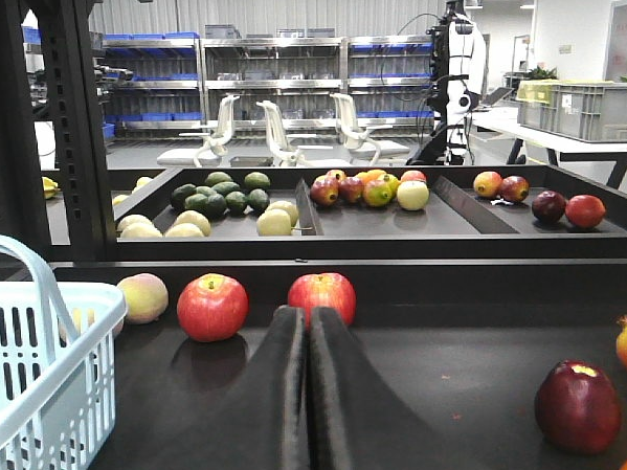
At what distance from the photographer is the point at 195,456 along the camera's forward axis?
0.063 metres

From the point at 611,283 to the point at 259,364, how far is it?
904 millimetres

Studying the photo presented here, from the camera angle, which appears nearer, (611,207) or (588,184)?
(611,207)

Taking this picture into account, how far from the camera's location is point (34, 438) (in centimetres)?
40.3

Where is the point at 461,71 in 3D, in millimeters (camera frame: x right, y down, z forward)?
(638, -710, 2243)

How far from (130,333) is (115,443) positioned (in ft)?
0.796

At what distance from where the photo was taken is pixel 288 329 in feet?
0.337

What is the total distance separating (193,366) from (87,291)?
193 millimetres

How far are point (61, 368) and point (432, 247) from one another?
27.05 inches

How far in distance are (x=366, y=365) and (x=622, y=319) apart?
0.692 m

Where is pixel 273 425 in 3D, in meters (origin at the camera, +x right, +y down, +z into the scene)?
(-0.005, 0.026, 0.071)

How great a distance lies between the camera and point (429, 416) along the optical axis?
586mm

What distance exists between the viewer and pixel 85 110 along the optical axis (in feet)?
2.698

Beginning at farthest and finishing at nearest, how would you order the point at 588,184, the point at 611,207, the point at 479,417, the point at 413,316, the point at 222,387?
the point at 588,184, the point at 611,207, the point at 413,316, the point at 222,387, the point at 479,417

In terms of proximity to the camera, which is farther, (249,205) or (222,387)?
(249,205)

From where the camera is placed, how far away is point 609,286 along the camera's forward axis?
85.1cm

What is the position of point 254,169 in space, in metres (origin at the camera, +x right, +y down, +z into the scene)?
(-0.192, -0.214, 1.672)

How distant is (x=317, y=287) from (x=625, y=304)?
510mm

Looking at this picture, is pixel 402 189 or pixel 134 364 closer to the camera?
pixel 134 364

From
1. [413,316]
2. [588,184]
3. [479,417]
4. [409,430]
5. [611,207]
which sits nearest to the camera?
[409,430]

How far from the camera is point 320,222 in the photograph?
128.8cm

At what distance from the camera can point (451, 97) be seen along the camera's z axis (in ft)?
7.553

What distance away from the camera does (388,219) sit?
1320 mm
